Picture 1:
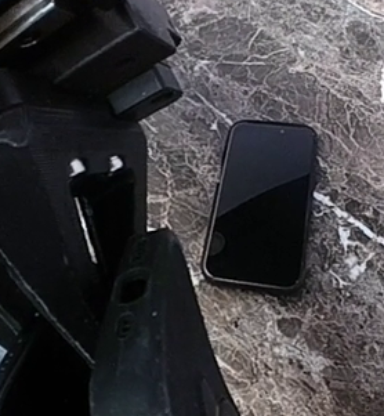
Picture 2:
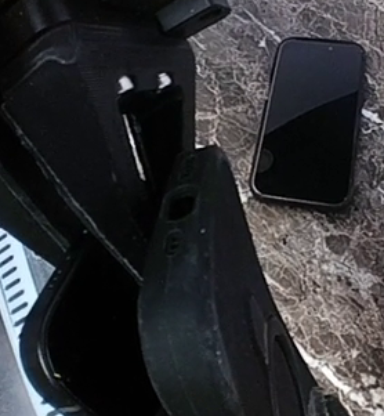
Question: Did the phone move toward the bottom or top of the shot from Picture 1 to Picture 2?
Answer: top

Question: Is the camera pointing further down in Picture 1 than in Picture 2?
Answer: no

